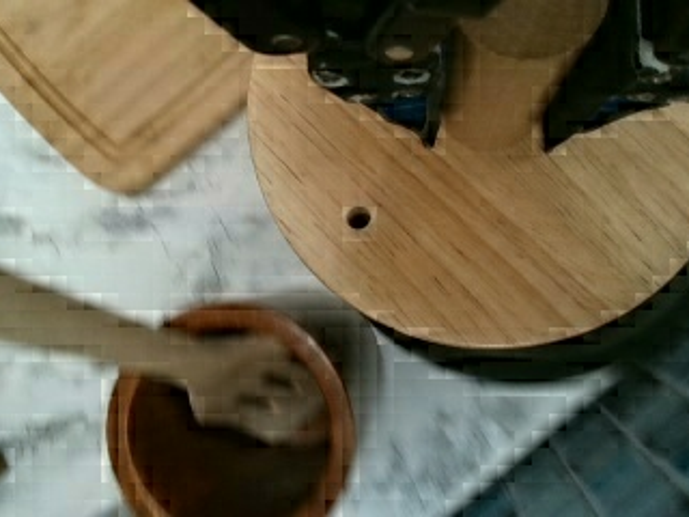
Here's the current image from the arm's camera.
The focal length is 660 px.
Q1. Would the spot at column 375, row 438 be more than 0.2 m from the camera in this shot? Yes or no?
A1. Yes.

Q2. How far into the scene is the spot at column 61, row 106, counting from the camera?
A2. About 0.385 m.

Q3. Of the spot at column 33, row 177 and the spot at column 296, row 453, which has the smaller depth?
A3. The spot at column 296, row 453.

